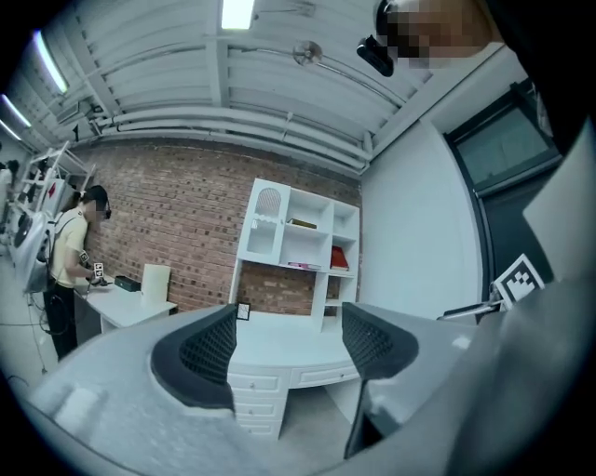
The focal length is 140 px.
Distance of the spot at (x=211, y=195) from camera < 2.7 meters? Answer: yes
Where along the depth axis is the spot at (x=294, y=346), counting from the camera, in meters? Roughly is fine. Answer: Depth: 0.8 meters.
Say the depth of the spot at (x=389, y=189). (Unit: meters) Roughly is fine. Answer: 1.3 meters or so.
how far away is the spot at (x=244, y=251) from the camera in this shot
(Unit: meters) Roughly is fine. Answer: Somewhere near 0.9 meters.
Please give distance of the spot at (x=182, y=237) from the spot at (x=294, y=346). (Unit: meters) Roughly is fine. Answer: It comes to 1.3 meters.
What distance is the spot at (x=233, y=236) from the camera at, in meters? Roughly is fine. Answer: Around 1.2 meters.
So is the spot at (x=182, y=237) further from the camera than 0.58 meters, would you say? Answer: yes
